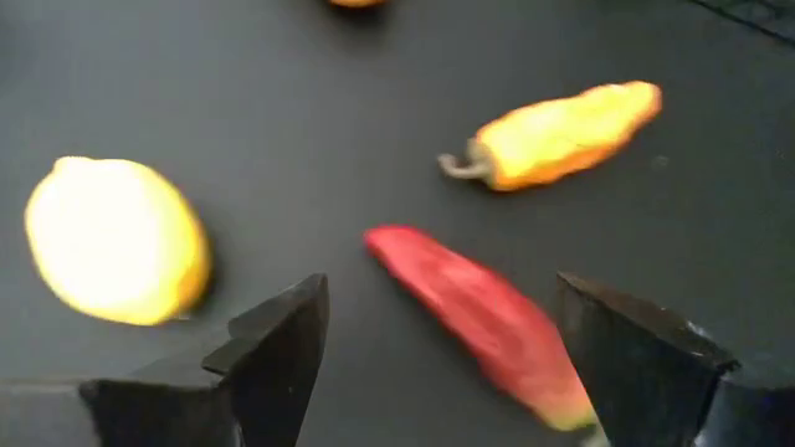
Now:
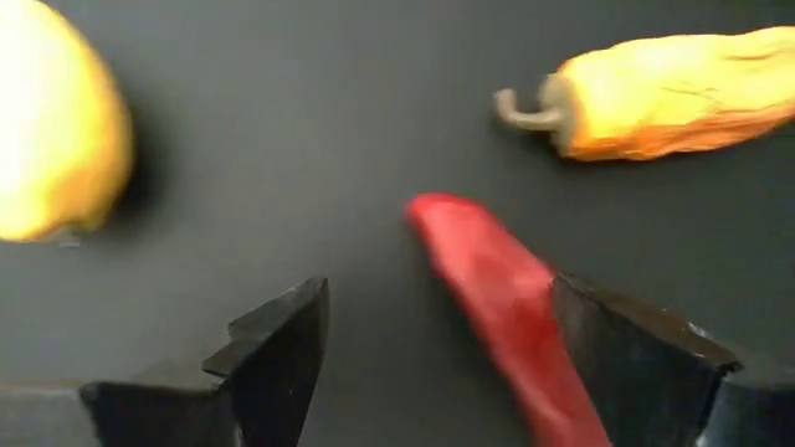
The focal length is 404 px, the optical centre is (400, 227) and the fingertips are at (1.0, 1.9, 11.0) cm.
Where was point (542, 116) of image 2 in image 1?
[473, 168]
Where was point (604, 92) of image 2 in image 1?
[507, 147]
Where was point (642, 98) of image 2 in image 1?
[532, 144]
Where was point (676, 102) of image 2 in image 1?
[553, 144]
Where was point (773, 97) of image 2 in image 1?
[616, 129]
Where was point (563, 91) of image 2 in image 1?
[483, 149]
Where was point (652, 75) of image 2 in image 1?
[534, 130]
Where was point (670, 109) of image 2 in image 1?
[550, 149]
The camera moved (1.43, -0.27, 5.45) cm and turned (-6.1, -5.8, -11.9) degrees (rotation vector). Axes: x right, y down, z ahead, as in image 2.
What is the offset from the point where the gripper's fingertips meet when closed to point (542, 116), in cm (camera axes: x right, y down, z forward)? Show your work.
Same point in image 1: (473, 168)
Lens distortion: small
Without the rotation = (473, 168) rotated by (6.1, 5.8, 11.9) degrees = (534, 143)
Disparity in y = 143 - 116 = 27 px
Pixels from centre = 143 - 227 = -84 px
Depth = (focal length × move down - pixels from centre × move ahead) / disparity = (404 × (-0.27) - (-84) × 5.45) / 27 = (-109.08 - (-457.8)) / 27 = 348.72 / 27 = 12.9 cm
Right of the camera = (x - centre x) × depth / focal length = (542 - 400) × 12.9 / 404 = 4.5 cm
Down from the camera = (y - centre y) × depth / focal length = (116 - 227) × 12.9 / 404 = -3.5 cm
Offset = (right, down, depth) - fingertips = (4.5, -3.5, 12.9) - (1.0, 1.9, 11.0) = (3.5, -5.4, 1.9) cm
If I closed now, would that point be between the fingertips? no
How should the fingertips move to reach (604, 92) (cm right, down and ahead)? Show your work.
Same point in image 1: (507, 147)
Lens distortion: small
Without the rotation = (507, 147) rotated by (6.1, 5.8, 11.9) degrees = (575, 128)
Disparity in y = 128 - 92 = 36 px
Pixels from centre = 128 - 227 = -99 px
Depth = (focal length × move down - pixels from centre × move ahead) / disparity = (404 × (-0.27) - (-99) × 5.45) / 36 = (-109.08 - (-539.55)) / 36 = 430.47 / 36 = 12.0 cm
Right of the camera = (x - centre x) × depth / focal length = (604 - 400) × 12.0 / 404 = 6.1 cm
Down from the camera = (y - centre y) × depth / focal length = (92 - 227) × 12.0 / 404 = -4.0 cm
Offset = (right, down, depth) - fingertips = (6.1, -4.0, 12.0) - (1.0, 1.9, 11.0) = (5.1, -5.9, 1.0) cm
If I closed now, would that point be between the fingertips? no
